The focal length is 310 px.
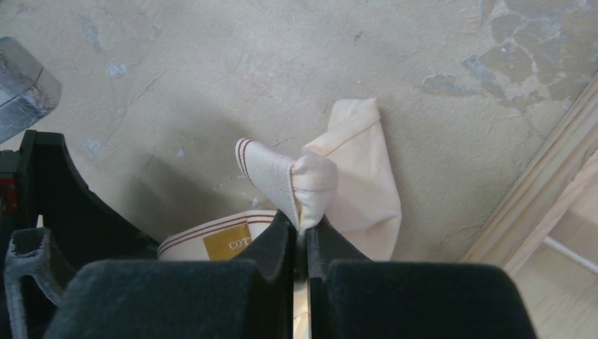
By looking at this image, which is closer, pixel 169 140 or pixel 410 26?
pixel 410 26

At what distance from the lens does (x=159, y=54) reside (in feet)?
0.771

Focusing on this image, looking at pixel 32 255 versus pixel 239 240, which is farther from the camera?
pixel 239 240

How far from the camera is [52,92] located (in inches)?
4.44

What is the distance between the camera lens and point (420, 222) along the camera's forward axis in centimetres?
20.6

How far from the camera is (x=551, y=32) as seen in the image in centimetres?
17.9

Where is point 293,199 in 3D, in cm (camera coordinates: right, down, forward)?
(-0.4, 0.9, 10.7)

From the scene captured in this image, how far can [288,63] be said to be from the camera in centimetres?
21.4

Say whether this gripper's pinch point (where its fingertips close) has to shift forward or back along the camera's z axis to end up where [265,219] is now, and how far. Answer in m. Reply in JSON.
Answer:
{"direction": "forward", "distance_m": 0.064}

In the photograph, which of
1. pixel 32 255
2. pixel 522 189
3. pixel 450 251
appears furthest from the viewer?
pixel 450 251

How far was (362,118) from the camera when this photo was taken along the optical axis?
7.77 inches

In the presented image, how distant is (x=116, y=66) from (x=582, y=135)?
314 mm

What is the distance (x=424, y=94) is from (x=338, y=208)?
94 millimetres

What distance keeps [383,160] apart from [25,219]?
0.641 feet

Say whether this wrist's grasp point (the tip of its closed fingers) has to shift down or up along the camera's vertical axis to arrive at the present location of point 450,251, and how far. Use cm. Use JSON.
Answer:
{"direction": "down", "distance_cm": 3.6}

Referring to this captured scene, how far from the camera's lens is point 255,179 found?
119mm

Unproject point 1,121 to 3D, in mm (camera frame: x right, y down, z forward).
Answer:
(-104, -18, 104)

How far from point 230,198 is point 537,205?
0.192 meters

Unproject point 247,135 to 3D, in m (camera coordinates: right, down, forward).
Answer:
(-0.042, -0.029, 0.226)

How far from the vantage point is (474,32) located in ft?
0.615

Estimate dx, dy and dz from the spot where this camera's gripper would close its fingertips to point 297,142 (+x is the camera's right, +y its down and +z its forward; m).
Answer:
(-0.003, -0.038, 0.069)

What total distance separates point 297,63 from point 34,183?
0.564 feet

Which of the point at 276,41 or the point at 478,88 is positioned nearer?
the point at 478,88

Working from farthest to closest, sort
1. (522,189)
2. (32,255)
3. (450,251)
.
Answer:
(450,251), (522,189), (32,255)

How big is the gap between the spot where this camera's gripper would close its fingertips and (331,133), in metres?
0.065

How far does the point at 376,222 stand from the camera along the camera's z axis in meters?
0.186

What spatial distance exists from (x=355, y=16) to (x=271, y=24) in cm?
5.8
